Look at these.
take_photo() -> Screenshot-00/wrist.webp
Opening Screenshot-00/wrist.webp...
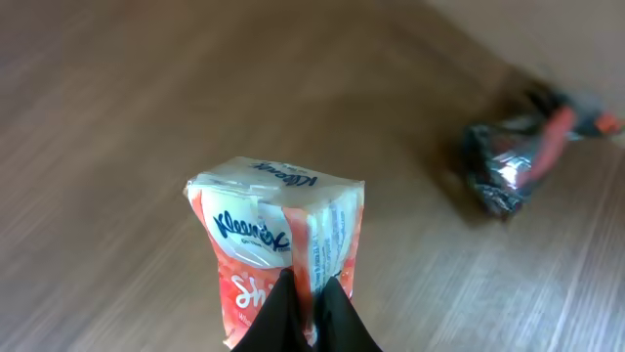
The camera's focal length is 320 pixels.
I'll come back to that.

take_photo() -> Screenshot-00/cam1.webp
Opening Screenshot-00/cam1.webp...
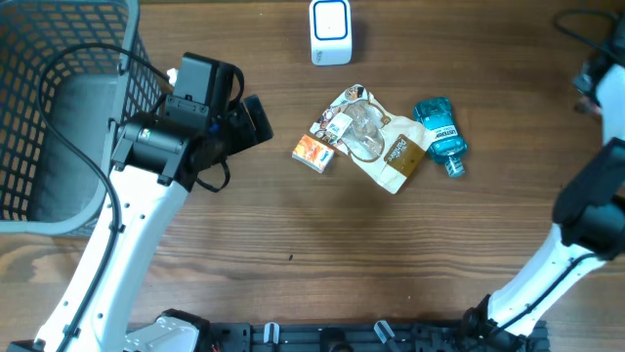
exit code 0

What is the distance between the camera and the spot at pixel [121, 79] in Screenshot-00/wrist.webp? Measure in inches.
8.1 inches
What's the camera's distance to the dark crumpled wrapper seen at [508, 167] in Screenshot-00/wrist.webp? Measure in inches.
8.7 inches
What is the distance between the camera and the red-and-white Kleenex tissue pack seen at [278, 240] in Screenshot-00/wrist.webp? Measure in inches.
3.3 inches
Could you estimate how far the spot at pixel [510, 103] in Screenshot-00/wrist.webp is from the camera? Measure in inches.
10.2 inches
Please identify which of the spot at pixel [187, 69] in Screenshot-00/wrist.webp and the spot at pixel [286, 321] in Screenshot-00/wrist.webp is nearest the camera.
the spot at pixel [286, 321] in Screenshot-00/wrist.webp
